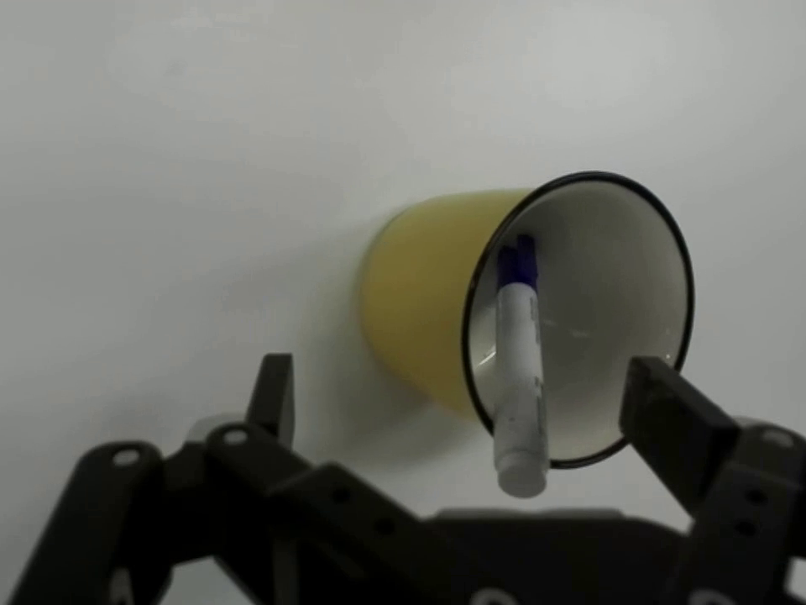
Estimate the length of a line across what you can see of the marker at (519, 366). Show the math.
True size ≈ 1.4 cm
Endpoints: (495, 368), (541, 365)
Size in pixels = √((541 − 495)² + (368 − 365)²) = 46 px
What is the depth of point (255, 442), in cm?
11.5
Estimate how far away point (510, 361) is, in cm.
20.0
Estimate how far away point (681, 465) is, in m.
0.133
